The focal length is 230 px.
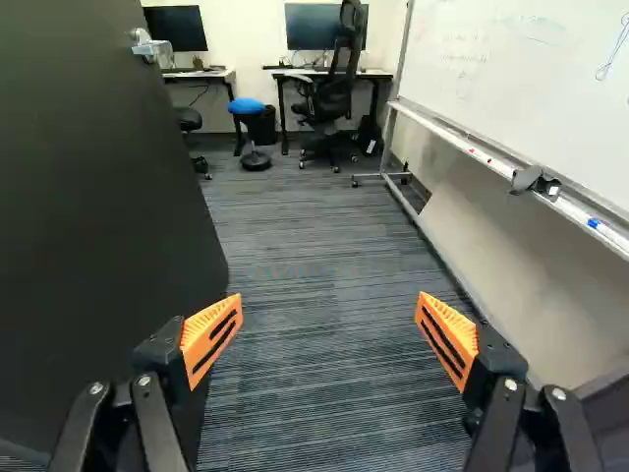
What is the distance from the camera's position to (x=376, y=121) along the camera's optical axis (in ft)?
9.72

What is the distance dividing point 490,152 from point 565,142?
279 millimetres

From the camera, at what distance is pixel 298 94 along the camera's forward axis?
9.271 feet

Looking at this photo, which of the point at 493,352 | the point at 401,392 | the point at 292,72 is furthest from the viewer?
the point at 292,72

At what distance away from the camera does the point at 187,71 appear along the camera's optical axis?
2.42 meters

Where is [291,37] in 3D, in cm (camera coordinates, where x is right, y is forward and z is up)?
(-32.3, 233.4, 209.6)

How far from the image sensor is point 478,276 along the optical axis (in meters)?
1.17

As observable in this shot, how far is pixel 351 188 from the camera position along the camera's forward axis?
7.064 feet

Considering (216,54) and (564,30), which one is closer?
(564,30)

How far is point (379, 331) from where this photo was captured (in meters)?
1.08

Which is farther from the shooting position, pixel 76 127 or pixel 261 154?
pixel 261 154

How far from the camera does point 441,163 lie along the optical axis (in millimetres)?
1750

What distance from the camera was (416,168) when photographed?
2.13 m

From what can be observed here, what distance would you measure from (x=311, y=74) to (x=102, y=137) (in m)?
2.40

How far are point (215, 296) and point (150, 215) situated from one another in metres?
0.58

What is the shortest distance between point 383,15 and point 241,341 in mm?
3311

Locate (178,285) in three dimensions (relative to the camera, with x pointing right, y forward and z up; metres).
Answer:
(-0.459, 0.738, -0.125)

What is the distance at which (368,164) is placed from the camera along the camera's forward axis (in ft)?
8.50

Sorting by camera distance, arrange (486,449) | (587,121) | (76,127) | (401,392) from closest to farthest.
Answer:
(486,449), (76,127), (587,121), (401,392)

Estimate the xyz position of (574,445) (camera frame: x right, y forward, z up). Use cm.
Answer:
(8.9, 7.7, -7.1)

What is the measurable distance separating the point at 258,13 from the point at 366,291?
291.6 cm

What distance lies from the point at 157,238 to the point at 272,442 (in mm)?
738
